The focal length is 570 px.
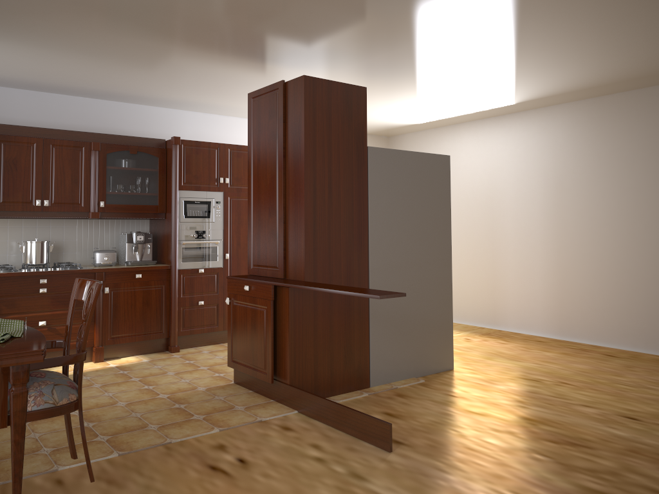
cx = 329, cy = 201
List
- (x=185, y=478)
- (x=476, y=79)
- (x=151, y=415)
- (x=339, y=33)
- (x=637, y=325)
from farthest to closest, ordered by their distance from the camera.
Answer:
(x=637, y=325)
(x=476, y=79)
(x=339, y=33)
(x=151, y=415)
(x=185, y=478)

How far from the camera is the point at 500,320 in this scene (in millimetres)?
6500

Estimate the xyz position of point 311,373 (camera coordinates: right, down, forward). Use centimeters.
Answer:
(-12, 114, 379)

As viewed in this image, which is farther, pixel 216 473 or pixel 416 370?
pixel 416 370

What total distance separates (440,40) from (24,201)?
142 inches

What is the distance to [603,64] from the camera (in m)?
4.54

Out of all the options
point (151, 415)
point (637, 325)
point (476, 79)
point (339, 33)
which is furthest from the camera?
point (637, 325)

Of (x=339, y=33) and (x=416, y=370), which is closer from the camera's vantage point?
(x=339, y=33)

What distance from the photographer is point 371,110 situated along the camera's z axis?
247 inches

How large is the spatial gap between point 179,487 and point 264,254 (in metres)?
1.86

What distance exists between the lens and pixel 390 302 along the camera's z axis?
4.26 m

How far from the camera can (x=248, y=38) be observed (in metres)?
3.87

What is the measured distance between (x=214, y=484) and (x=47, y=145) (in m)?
3.49

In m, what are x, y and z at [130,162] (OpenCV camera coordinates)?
(-1.86, -0.37, 5.34)

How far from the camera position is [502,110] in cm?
631

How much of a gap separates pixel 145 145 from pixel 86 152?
55 centimetres

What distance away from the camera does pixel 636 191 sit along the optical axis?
535 cm

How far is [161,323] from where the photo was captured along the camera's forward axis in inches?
210

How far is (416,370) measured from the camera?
4391 mm

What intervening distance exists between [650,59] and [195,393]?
13.9 ft

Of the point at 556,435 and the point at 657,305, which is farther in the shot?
the point at 657,305

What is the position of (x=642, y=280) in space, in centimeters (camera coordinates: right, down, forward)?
(291, 73, 528)

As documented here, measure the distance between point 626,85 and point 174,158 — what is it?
168 inches
